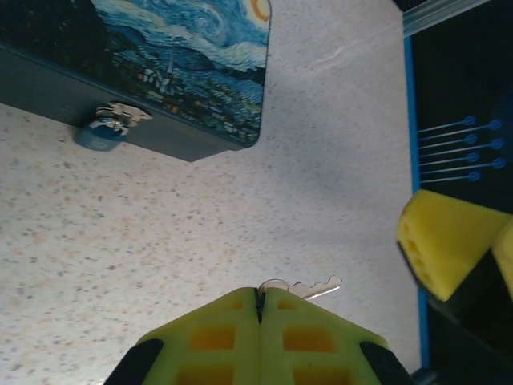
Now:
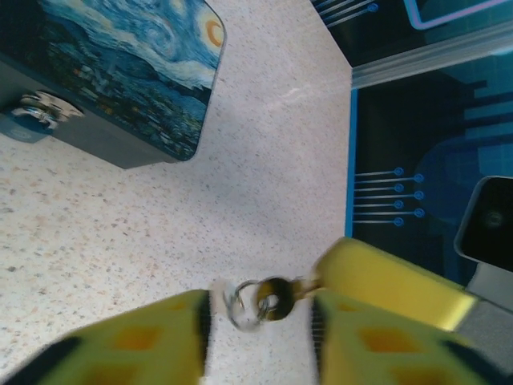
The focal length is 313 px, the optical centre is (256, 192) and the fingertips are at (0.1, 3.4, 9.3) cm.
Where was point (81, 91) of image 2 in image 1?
[148, 95]
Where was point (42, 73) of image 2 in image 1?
[112, 84]
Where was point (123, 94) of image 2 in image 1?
[184, 90]
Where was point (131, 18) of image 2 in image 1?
[180, 11]
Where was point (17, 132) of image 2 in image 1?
[95, 143]
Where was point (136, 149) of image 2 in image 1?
[203, 142]
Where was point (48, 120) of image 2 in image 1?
[121, 128]
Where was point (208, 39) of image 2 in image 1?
[254, 16]
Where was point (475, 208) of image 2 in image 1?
out of view
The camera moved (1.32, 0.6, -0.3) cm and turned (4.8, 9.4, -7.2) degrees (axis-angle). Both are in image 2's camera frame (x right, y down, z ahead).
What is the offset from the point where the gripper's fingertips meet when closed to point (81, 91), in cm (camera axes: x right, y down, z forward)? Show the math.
Same point in image 1: (148, 95)
Lens distortion: small, but the point shifts too little to triangulate reliably
Depth by eye ~ 16.1 cm
Right of the camera = (x - centre x) * depth / focal length = (81 - 256) * 16.1 / 313 = -9.0 cm
Down from the camera = (y - centre y) * depth / focal length = (91 - 192) * 16.1 / 313 = -5.2 cm
Offset = (right, down, depth) - fingertips = (-9.0, -5.2, 16.1) - (0.1, 3.4, 9.3) = (-9.1, -8.6, 6.8) cm
Between the fingers? no
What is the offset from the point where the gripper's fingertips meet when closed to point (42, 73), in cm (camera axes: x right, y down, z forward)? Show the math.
Same point in image 1: (112, 84)
Lens distortion: small, but the point shifts too little to triangulate reliably
Depth by eye ~ 14.7 cm
Right of the camera = (x - centre x) * depth / focal length = (42 - 256) * 14.7 / 313 = -10.1 cm
Down from the camera = (y - centre y) * depth / focal length = (73 - 192) * 14.7 / 313 = -5.6 cm
Offset = (right, down, depth) - fingertips = (-10.1, -5.6, 14.7) - (0.1, 3.4, 9.3) = (-10.2, -9.0, 5.4) cm
Between the fingers? no
